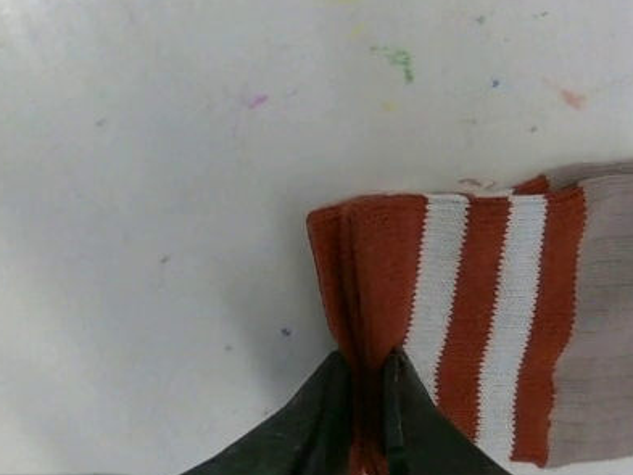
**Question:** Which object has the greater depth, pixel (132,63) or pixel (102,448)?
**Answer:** pixel (102,448)

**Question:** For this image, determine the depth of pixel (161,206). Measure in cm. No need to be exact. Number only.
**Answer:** 13

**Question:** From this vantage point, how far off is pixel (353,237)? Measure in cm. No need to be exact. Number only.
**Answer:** 13

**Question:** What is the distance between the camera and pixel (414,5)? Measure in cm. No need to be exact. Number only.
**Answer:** 13

